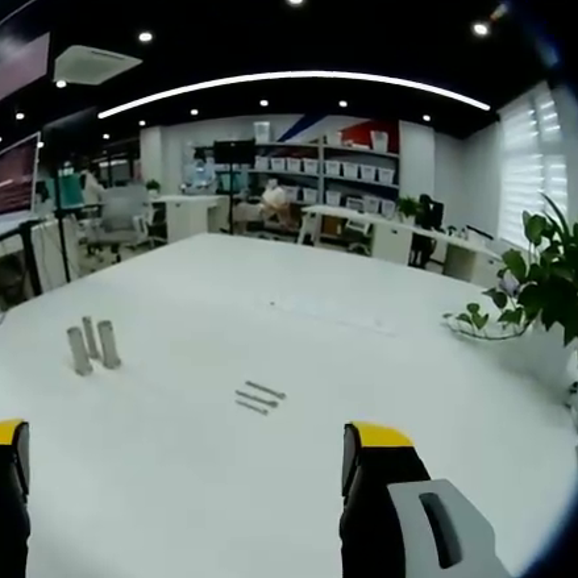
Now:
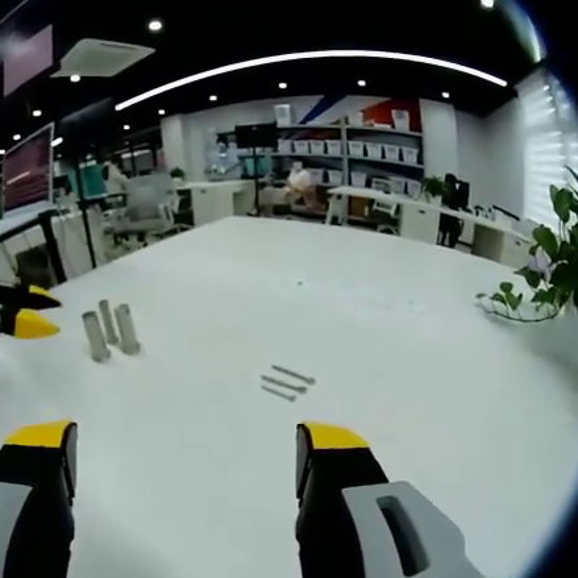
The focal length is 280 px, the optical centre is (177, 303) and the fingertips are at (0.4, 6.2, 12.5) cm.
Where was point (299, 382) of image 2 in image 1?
[271, 397]
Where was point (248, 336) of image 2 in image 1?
[223, 354]
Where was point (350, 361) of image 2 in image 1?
[319, 377]
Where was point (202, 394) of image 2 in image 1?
[181, 408]
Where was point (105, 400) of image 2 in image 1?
[87, 413]
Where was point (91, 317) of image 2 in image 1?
[75, 333]
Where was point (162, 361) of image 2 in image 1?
[143, 375]
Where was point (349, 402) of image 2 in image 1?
[318, 415]
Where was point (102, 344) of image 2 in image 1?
[85, 358]
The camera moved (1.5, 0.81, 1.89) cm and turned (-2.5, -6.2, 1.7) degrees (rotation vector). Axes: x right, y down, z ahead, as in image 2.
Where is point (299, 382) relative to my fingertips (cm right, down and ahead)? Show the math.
Same point in image 1: (271, 397)
Lens distortion: too large to triangulate
Depth ≈ 27.0 cm
Right of the camera ≈ 13.0 cm
Down from the camera ≈ 8.4 cm
Offset = (right, down, depth) - fingertips = (13.0, 8.4, 27.0) - (0.4, 6.2, 12.5) = (12.6, 2.2, 14.5) cm
Is that point where the fingertips would close? no
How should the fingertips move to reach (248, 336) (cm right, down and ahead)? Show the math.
Same point in image 1: (223, 354)
Lens distortion: small
Without the rotation = (223, 354) rotated by (2.5, 6.2, -1.7) degrees = (256, 341)
Disparity in x = 256 - 248 = 8 px, too small to triangulate
Depth ≈ 36.1 cm
Right of the camera ≈ 9.4 cm
Down from the camera ≈ 4.3 cm
Offset = (right, down, depth) - fingertips = (9.4, 4.3, 36.1) - (0.4, 6.2, 12.5) = (9.0, -1.9, 23.6) cm
Is that point where the fingertips would close? no
